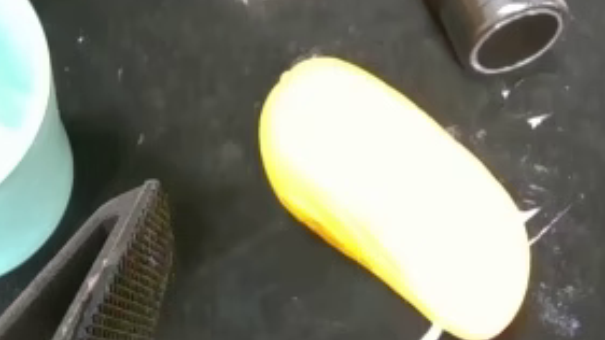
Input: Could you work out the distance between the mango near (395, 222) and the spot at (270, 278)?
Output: My estimate is 5.7cm.
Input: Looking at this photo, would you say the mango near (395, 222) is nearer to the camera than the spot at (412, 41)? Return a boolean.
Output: true
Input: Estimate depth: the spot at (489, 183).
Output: The camera is 24.4cm from the spot at (489, 183).
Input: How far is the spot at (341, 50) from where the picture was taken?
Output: Looks like 30.0cm.
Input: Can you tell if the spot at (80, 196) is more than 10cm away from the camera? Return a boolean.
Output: true
